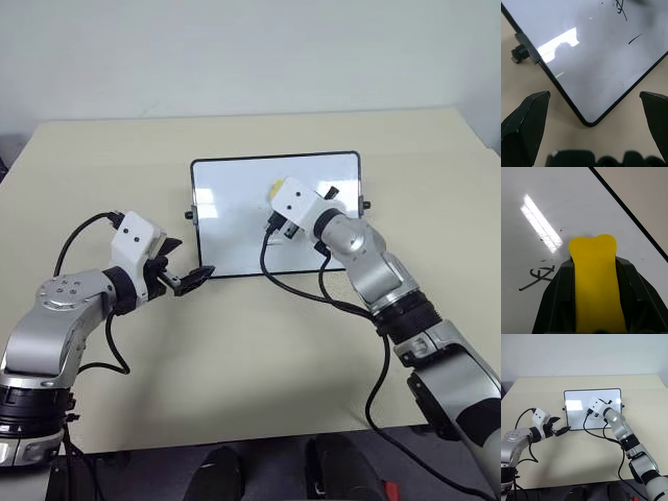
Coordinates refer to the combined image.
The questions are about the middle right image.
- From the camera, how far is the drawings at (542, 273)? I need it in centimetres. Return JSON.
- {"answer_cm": 10.1}
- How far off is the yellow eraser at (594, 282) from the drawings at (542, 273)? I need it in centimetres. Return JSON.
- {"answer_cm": 4.3}
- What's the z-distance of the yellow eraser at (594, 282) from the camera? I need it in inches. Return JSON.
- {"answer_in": 3.1}
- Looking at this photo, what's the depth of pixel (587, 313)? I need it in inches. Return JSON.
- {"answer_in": 2.8}
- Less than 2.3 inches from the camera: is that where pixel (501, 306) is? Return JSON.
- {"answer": false}
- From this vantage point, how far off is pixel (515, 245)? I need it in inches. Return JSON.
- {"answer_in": 4.0}
